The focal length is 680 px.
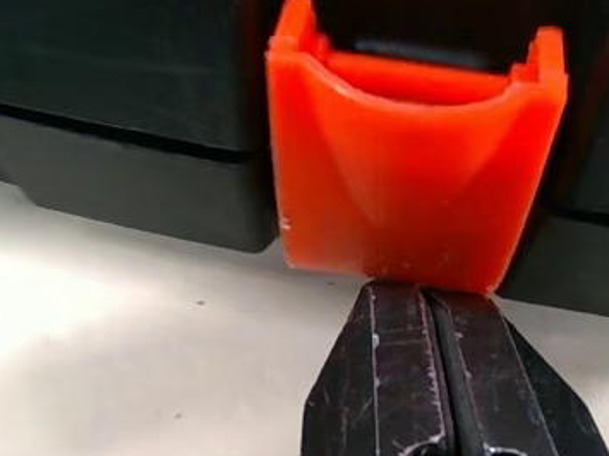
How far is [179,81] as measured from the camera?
2.91 inches

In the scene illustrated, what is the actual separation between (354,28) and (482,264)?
0.099 ft

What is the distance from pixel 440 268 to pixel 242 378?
36mm

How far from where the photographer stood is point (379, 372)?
6.9cm

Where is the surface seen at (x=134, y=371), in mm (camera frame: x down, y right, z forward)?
(21, -24, 99)

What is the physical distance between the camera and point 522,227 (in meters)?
0.07

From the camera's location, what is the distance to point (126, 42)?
0.238ft

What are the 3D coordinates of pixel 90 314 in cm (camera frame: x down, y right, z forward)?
(1.3, -3.2, 10.5)

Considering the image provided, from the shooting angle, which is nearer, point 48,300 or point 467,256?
point 467,256

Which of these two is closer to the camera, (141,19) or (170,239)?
(141,19)

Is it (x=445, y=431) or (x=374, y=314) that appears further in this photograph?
(x=374, y=314)

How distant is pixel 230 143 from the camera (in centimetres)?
7.7

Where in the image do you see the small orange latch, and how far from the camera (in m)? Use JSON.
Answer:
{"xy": [414, 148], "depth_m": 0.065}

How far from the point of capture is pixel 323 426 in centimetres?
6.6

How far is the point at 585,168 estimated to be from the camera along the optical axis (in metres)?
0.07

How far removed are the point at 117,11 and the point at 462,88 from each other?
1.37 inches

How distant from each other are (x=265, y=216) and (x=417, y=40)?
0.03 metres

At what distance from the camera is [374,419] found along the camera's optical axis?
0.06 meters
